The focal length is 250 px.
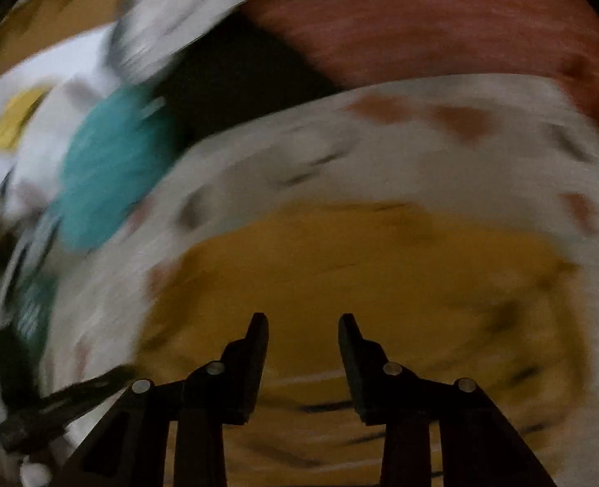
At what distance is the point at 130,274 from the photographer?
377 millimetres

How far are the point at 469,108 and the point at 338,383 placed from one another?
0.363m

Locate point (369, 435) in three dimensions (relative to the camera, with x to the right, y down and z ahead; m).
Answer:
(0.051, 0.140, 0.142)

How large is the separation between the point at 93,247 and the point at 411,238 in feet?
2.016

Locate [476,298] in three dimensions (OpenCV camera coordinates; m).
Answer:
(0.137, 0.041, 0.159)

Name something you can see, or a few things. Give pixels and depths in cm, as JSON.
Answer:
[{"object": "teal cloth", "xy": [113, 172], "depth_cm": 37.6}]

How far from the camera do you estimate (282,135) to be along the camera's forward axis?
0.369 meters

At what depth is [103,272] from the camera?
41.9 centimetres

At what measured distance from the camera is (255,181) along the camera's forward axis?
33.6cm

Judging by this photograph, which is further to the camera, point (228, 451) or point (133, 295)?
point (133, 295)

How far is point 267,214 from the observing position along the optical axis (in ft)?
0.936

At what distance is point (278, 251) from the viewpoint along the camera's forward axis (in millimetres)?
250

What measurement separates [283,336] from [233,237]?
129mm

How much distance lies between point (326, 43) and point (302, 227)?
1.026 feet

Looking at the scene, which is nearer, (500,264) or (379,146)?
(500,264)

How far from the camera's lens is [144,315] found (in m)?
0.318

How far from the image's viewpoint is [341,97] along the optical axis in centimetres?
37.2
